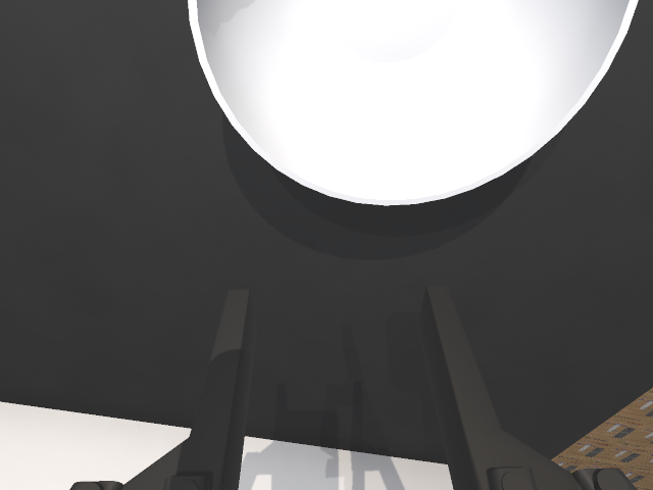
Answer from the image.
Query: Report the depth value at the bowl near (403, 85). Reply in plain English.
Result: It's roughly 22.3 cm from the lens.
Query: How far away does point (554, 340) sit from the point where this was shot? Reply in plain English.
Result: Its depth is about 36.5 cm.
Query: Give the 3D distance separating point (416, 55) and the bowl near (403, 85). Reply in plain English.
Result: The distance is about 1.5 cm.
